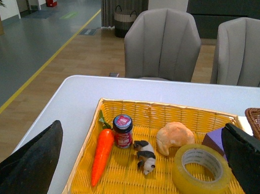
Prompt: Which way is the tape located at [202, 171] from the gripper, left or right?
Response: Right.

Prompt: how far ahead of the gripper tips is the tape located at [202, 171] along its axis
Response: 21.2 cm.

